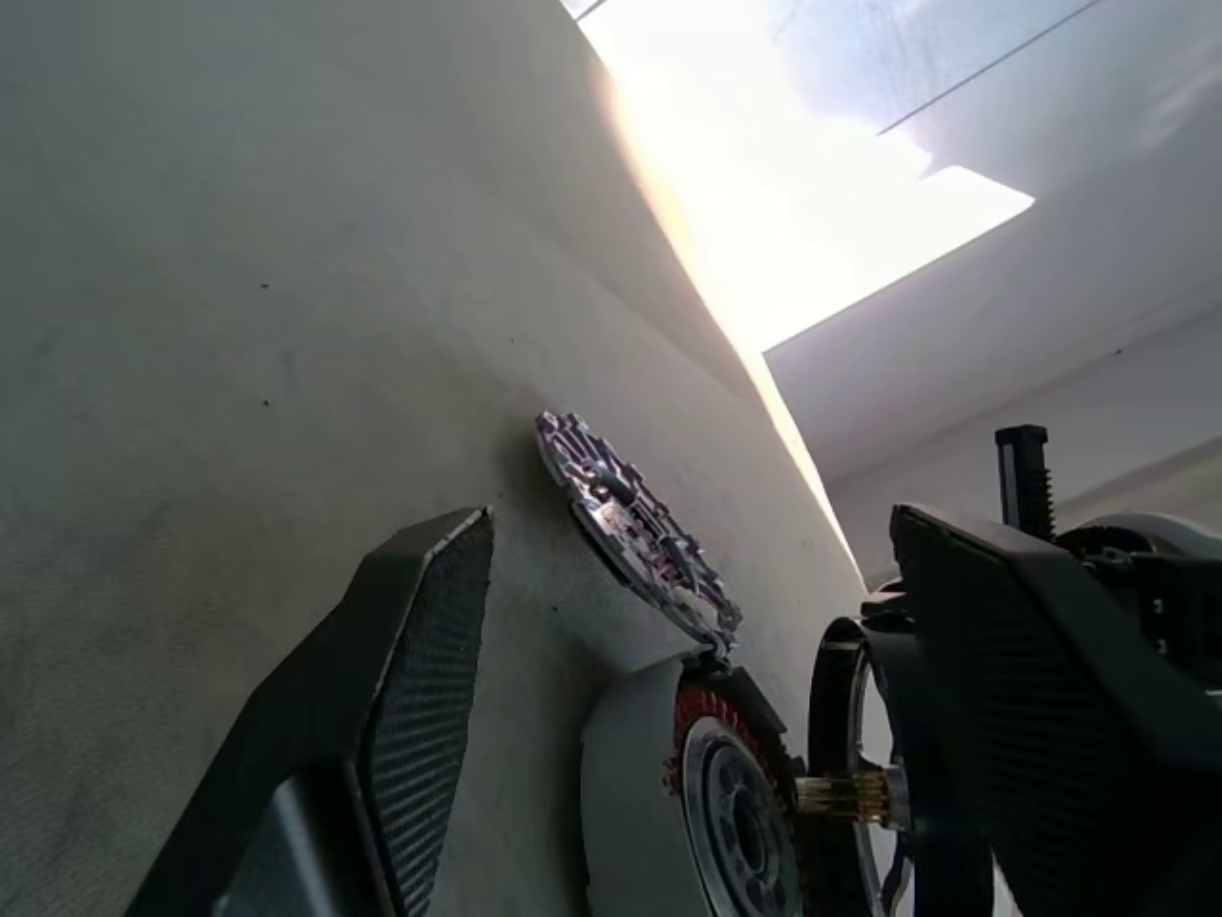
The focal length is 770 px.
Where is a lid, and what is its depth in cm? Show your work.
Pixel: (638, 539)
Opposite edges: (539, 417), (730, 647)
Span in the image = sqrt((730 - 539)^2 + (647 - 417)^2) = 299 px
True span ≈ 8.8 cm
Distance = focal length * true span / span in the image = 770 * 8.8 / 299 = 22.7 cm
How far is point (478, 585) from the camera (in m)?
0.103
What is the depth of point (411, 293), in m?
0.221
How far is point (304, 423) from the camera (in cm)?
15.6
